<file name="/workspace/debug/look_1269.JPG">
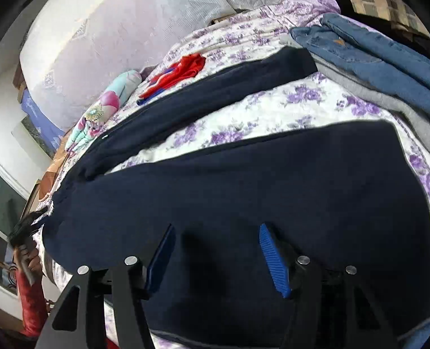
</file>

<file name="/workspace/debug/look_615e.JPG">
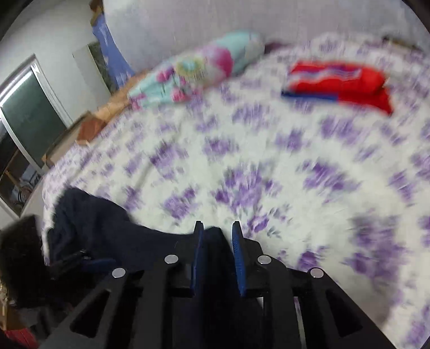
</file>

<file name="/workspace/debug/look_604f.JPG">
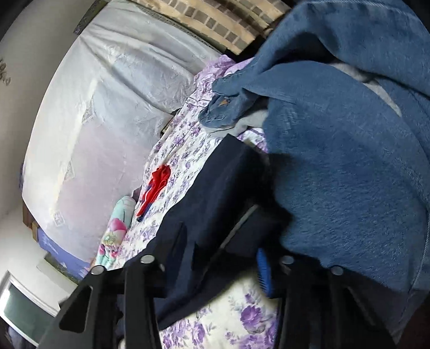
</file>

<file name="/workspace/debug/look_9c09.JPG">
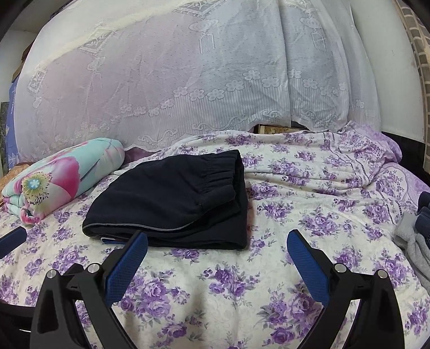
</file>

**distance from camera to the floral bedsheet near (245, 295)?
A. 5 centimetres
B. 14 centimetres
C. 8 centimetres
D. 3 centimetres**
B. 14 centimetres

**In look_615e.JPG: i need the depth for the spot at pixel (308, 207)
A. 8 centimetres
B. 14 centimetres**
B. 14 centimetres

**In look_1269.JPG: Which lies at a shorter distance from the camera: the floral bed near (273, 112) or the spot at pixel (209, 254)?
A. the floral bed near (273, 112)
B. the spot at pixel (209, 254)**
B. the spot at pixel (209, 254)

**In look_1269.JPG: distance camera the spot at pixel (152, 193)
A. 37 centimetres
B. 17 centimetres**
B. 17 centimetres

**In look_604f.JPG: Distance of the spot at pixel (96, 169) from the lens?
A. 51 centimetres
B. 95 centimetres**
B. 95 centimetres

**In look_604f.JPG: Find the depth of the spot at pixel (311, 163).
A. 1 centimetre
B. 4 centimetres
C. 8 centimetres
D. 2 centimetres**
C. 8 centimetres

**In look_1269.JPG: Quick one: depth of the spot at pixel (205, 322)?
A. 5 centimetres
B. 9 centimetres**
B. 9 centimetres

